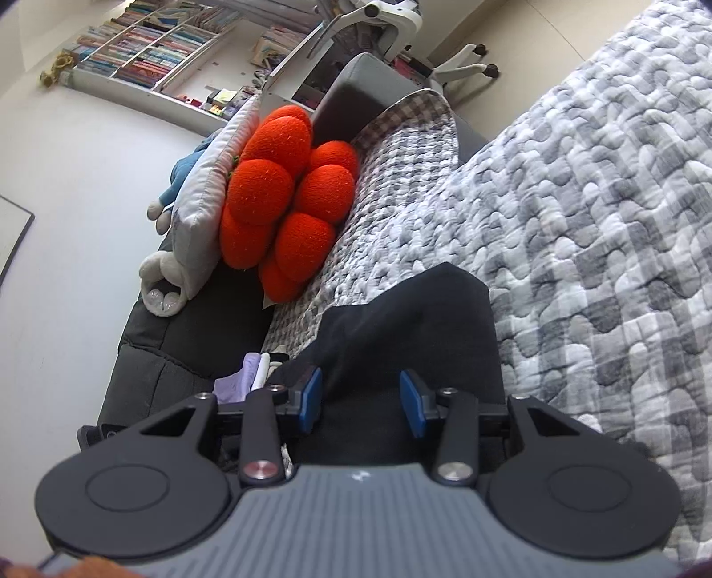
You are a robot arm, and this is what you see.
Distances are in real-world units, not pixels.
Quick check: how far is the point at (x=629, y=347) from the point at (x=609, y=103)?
16.2 cm
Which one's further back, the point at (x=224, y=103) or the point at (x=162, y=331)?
the point at (x=224, y=103)
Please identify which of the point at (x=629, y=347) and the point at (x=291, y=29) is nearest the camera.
the point at (x=629, y=347)
